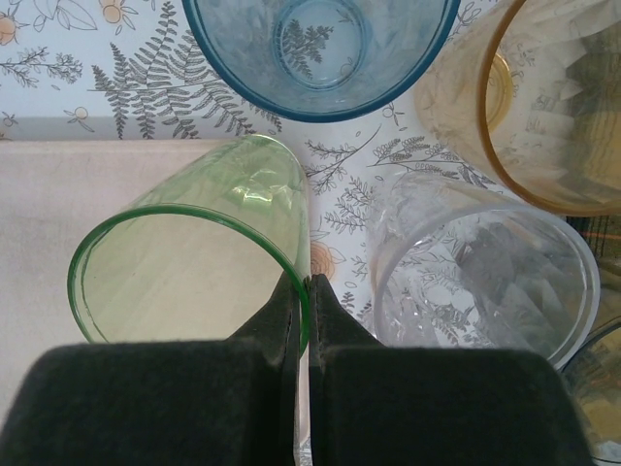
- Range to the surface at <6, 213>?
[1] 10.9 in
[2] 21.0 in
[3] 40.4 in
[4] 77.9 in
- [1] 10.9 in
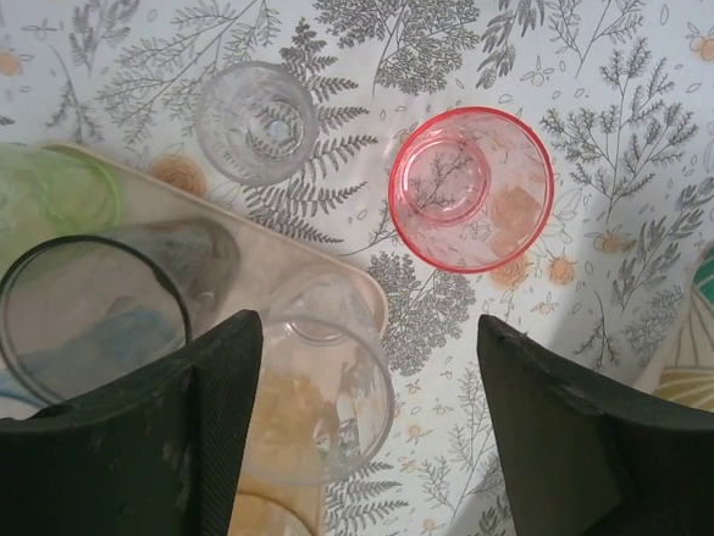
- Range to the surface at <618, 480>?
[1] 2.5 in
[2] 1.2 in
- [1] 2.5 in
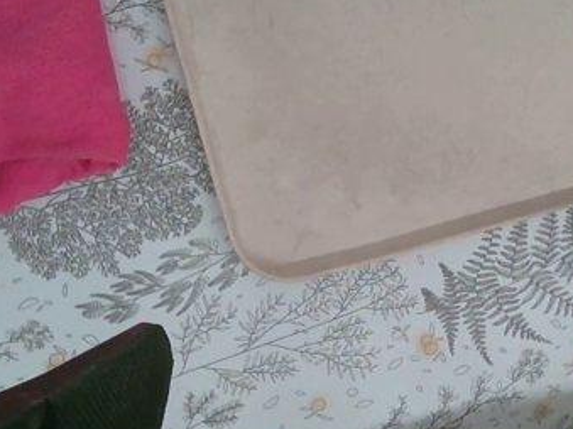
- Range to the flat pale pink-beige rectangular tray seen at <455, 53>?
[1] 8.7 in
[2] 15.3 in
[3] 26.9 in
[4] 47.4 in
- [2] 15.3 in
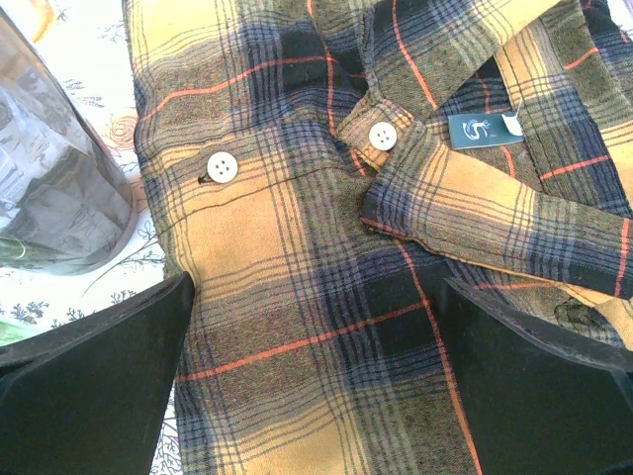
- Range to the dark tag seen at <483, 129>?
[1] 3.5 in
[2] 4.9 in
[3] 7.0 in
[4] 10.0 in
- [3] 7.0 in
